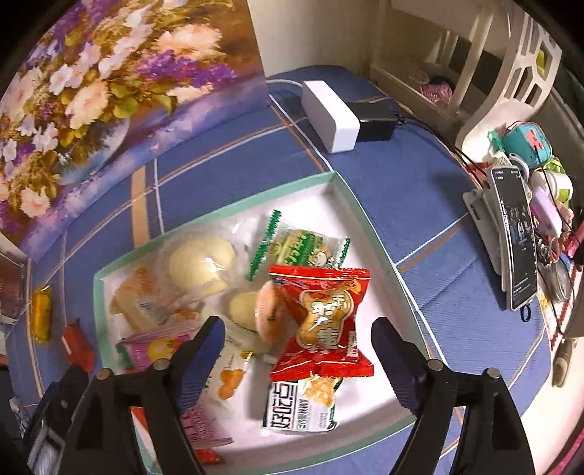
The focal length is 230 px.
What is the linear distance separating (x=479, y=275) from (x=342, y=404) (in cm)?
19.7

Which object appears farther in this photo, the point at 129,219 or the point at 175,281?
the point at 129,219

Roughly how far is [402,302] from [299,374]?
0.321 ft

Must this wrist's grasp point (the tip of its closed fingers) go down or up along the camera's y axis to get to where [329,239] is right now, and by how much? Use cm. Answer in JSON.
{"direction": "up", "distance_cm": 5.3}

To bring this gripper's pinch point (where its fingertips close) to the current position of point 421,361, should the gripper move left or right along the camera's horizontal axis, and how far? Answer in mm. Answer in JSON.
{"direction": "right", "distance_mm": 47}

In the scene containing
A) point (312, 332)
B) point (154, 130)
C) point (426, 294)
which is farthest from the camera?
point (154, 130)

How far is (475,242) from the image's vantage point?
199mm

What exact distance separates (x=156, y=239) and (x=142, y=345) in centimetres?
10.8

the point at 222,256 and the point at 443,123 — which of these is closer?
the point at 222,256

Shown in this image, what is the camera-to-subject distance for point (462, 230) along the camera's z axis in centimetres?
20.5

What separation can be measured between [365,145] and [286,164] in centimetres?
10.4

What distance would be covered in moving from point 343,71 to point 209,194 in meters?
0.36

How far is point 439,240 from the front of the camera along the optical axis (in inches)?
7.97

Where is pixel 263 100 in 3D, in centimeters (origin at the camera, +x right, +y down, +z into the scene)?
(-4.8, -23.2, 27.1)

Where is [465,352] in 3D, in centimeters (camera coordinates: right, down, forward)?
(17.1, 9.5, 16.3)

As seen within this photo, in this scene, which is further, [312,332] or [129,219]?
[129,219]

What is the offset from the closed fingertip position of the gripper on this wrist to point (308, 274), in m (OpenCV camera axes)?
(0.008, -0.024, 0.031)

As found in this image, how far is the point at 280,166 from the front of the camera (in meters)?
0.24

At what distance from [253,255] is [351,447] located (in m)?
0.20

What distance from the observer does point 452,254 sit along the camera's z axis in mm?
197

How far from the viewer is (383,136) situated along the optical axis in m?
0.24

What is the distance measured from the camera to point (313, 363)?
13.5 cm

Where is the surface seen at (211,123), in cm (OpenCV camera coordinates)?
(-12.3, -19.5, 26.9)

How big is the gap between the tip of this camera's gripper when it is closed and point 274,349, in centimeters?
5.0

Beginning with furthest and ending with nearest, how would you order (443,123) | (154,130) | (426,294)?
1. (443,123)
2. (154,130)
3. (426,294)

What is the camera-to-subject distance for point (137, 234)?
227 millimetres

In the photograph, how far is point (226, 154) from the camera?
0.832 feet
